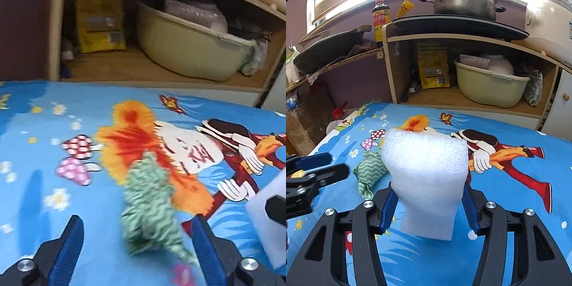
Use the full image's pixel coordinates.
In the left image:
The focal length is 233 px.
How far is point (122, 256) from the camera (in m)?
0.162
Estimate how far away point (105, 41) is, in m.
0.424
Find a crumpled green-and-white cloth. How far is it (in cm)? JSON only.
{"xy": [150, 213], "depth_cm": 15.6}
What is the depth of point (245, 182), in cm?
24.4
